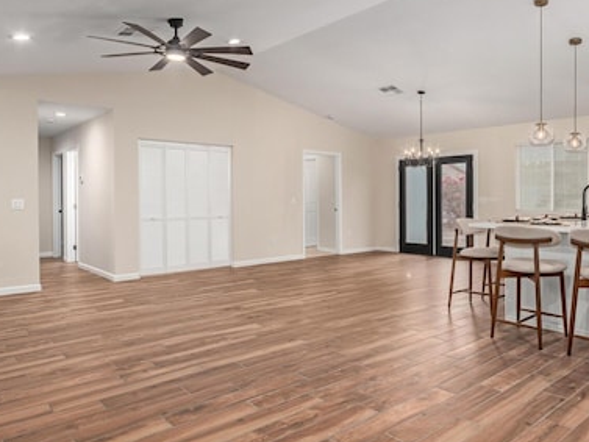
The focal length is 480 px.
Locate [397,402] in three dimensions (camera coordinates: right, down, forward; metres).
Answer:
(0.61, 1.05, 2.82)

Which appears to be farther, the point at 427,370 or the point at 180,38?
the point at 180,38

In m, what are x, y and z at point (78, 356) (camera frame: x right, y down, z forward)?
(-1.63, 1.03, 3.85)

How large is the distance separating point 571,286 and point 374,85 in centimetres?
430

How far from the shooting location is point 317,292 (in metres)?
6.07

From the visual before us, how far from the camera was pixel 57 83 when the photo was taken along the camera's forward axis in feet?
21.7

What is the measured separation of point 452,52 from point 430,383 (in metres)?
4.21

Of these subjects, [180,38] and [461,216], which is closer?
[180,38]

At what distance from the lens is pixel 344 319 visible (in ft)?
15.5

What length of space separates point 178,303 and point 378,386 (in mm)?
3154

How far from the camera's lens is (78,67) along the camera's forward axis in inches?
244

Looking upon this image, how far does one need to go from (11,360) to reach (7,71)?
3.73m

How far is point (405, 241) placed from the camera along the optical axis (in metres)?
10.1

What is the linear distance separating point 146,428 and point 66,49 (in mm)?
4092

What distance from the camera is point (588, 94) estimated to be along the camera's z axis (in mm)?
6347

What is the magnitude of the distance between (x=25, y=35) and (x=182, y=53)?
134 centimetres

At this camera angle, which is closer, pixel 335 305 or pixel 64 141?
pixel 335 305

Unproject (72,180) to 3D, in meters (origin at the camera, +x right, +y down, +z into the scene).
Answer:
(-4.08, -0.78, 9.21)

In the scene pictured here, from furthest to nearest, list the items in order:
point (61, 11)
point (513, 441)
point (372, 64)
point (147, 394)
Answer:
1. point (372, 64)
2. point (61, 11)
3. point (147, 394)
4. point (513, 441)

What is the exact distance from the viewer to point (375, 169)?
1056 centimetres

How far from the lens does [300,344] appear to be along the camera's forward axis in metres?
3.99

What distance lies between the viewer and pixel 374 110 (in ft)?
27.7

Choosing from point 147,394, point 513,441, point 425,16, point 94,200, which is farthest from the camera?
point 94,200
